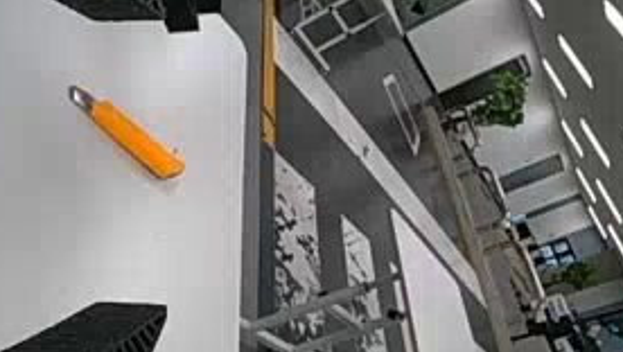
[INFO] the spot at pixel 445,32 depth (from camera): 757 cm
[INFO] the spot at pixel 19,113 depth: 46 cm
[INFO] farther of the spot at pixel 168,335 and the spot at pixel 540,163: the spot at pixel 540,163
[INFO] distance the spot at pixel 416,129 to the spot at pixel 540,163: 367 cm
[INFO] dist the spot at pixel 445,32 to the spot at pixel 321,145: 520 cm
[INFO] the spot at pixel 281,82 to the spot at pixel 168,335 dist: 272 cm
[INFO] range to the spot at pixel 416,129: 691 cm
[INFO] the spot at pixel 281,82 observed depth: 312 cm
